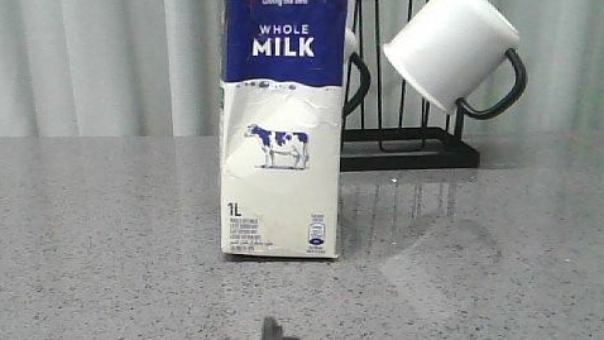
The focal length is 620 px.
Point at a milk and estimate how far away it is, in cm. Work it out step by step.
Position in the image: (284, 8)
Edges: (222, 105), (341, 111)
Span in the image = √((341 - 222)² + (111 - 105)²) = 119 px
True span ≈ 7.0 cm
Depth = focal length × true span / span in the image = 620 × 7.0 / 119 = 36.5 cm
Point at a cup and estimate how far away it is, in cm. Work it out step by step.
Position in the image: (453, 44)
Edges: (418, 12), (510, 104)
Span in the image = √((510 - 418)² + (104 - 12)²) = 130 px
True span ≈ 11.5 cm
Depth = focal length × true span / span in the image = 620 × 11.5 / 130 = 54.8 cm
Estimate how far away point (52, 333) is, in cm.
32.6
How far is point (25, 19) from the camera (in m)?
0.755
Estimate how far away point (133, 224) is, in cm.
48.0
